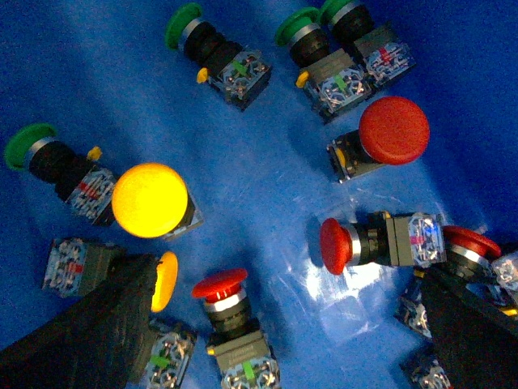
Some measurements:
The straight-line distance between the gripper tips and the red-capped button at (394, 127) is 4 inches.
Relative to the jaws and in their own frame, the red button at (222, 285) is 1 inch to the left, 3 inches down and 3 inches forward.
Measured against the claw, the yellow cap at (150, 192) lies left.
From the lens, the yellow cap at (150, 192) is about 6 inches away.
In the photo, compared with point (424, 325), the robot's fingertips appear higher.
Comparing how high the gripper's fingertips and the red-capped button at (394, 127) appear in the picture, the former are lower.
